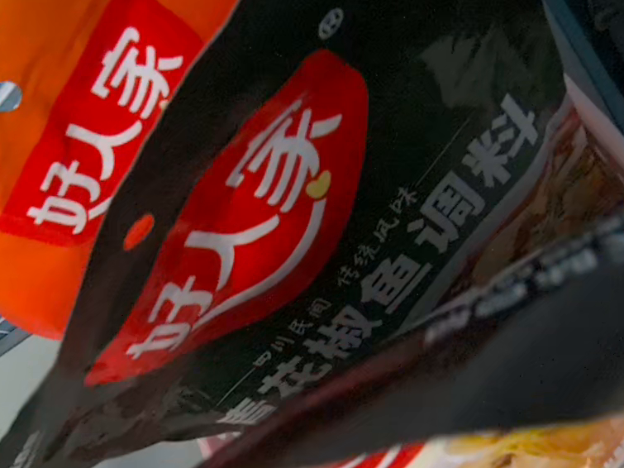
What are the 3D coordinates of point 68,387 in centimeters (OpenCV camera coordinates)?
(-6.3, 3.7, 13.4)

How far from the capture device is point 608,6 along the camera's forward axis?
32.0 centimetres

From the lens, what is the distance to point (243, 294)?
0.534ft

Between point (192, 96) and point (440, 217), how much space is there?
9.2 cm

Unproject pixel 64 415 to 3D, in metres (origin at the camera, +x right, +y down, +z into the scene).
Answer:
(-0.069, 0.047, 0.142)

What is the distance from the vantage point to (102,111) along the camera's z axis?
0.170 m

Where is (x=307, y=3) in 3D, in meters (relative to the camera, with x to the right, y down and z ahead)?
(-0.002, -0.039, 0.114)

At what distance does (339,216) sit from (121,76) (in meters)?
0.074

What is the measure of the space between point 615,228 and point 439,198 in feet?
0.339

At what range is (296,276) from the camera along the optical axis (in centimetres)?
16.7

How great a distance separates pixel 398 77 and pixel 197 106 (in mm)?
56

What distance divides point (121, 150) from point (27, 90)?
0.115 feet

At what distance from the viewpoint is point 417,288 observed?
18.3cm

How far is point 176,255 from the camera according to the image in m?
0.141

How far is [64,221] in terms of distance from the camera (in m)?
0.187

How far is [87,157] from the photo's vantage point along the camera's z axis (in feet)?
0.584

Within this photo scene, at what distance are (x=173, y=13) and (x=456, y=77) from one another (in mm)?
76

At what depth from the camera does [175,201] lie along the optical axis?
12.7 cm
